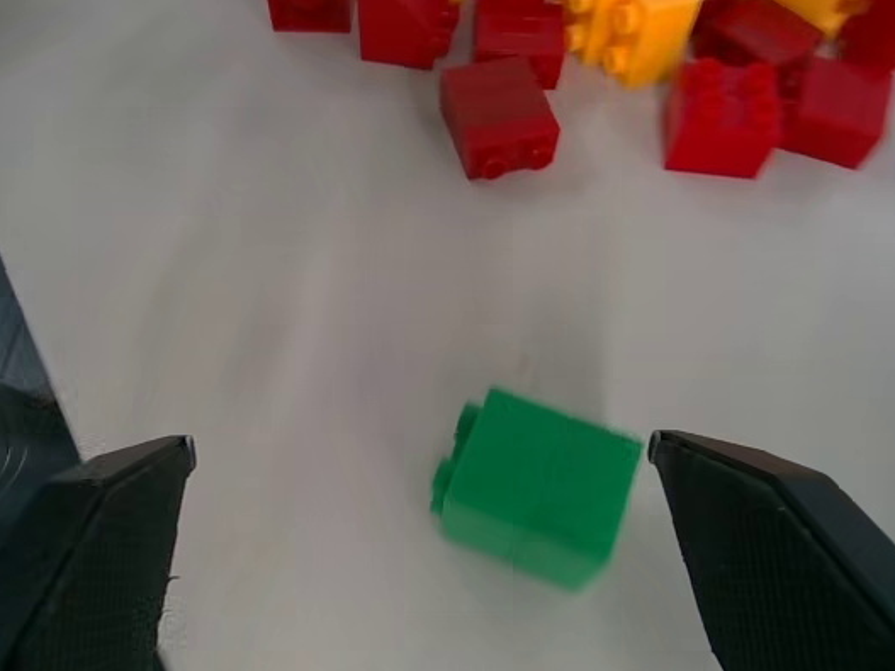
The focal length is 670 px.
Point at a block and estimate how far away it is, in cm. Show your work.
Pixel: (530, 490)
Opposite edges: (451, 458), (620, 520)
Apparent size = sqrt((620 - 451)^2 + (520 - 458)^2) = 180 px
True size ≈ 4.0 cm
Depth = focal length * true size / apparent size = 670 * 4.0 / 180 = 14.9 cm
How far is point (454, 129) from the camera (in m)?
0.234
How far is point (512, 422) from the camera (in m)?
0.158
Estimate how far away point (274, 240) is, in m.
0.223
